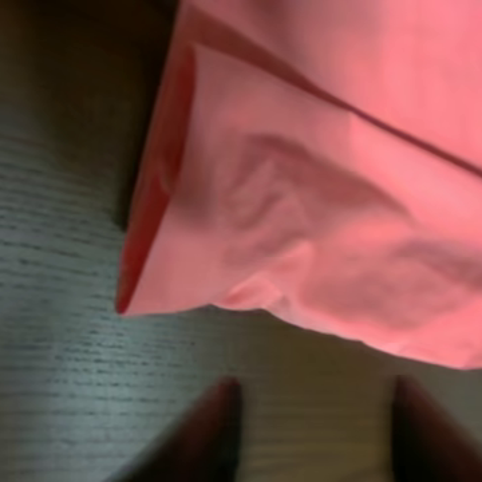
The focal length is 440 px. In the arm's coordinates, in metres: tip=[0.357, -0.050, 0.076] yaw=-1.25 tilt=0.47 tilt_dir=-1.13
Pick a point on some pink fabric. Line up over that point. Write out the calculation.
Pink fabric: at (435, 181)
Going straight down, the gripper lands at: (211, 261)
Error right in the image ~ 0.110 m
Error up in the image ~ 0.015 m
Image right, in the arm's axes = (cos(yaw), sin(yaw)) = (cos(-1.25), sin(-1.25)) = (0.315, -0.949)
Image up, in the arm's axes = (-sin(yaw), cos(yaw)) = (0.949, 0.315)
Move = error right * image right + error up * image up = 0.110 * (0.315, -0.949) + 0.015 * (0.949, 0.315) = (0.049, -0.100) m
Target = tip + move = (0.357, -0.050) + (0.049, -0.100) = (0.406, -0.150) m
Distance to move = sqrt(0.049**2 + (-0.100)**2) = 0.111 m
Lined up already (within 0.02 m)? 0.111 >= 0.02, so no
